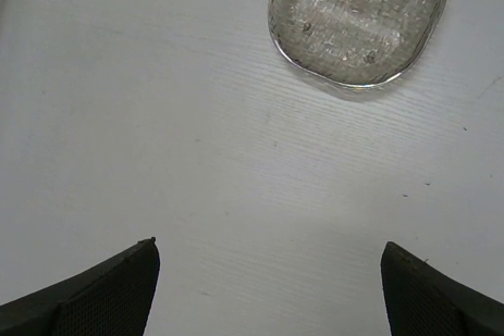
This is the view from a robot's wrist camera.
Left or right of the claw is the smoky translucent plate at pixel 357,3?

right

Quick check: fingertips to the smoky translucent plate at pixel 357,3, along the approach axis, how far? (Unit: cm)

30.4 cm

